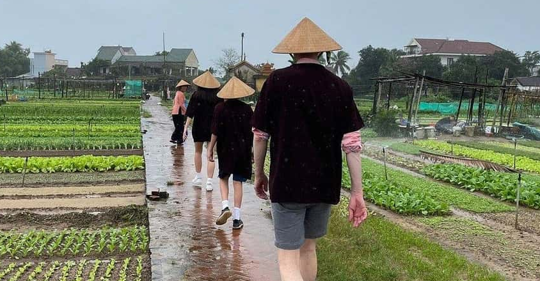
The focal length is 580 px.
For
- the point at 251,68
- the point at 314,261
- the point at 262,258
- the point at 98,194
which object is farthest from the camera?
the point at 251,68

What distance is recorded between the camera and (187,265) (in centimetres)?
521

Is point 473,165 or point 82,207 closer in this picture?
point 82,207

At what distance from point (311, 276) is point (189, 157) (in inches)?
362

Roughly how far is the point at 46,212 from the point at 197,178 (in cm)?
226

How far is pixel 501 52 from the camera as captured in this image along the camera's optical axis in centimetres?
5119

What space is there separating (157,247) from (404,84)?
32738 mm

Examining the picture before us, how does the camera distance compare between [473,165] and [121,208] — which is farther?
[473,165]

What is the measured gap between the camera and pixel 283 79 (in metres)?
3.54

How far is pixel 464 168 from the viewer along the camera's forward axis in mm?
12097

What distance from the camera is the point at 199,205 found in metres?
7.78

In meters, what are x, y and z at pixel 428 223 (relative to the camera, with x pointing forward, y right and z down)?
(7.78, 2.11, 1.09)

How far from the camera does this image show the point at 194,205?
25.6 ft

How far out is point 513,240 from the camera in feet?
22.8

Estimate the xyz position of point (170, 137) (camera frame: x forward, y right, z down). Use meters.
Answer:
(17.82, -3.06, -0.08)

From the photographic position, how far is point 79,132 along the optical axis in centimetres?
1958

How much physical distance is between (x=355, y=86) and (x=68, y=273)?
39.7 meters

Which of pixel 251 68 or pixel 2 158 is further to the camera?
pixel 251 68

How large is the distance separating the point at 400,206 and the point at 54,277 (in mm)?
4947

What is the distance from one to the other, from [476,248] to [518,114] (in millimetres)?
26632

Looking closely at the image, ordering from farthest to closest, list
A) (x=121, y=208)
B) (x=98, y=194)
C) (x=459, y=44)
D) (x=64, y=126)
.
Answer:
(x=459, y=44) → (x=64, y=126) → (x=98, y=194) → (x=121, y=208)

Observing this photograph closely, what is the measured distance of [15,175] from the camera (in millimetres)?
11318

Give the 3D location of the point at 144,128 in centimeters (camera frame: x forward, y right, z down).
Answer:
(2109, -459, -42)
